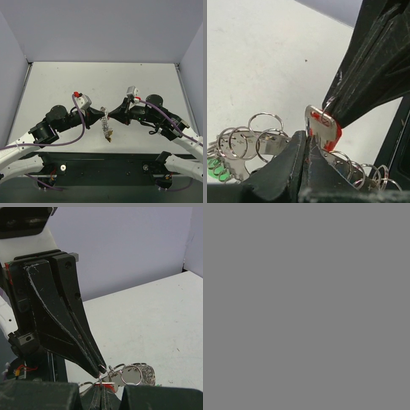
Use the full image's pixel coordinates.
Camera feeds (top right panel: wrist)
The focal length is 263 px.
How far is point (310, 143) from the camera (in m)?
0.13
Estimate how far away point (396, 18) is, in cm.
13.1
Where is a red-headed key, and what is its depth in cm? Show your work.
Pixel: (325, 127)
Opposite edges: (305, 111), (337, 143)
Apparent size = sqrt((337 - 305)**2 + (143 - 111)**2) = 45 px
Real size ~ 2.8 cm
Distance from the camera = focal length * real size / apparent size = 263 * 2.8 / 45 = 16.4 cm
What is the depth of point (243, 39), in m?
0.61
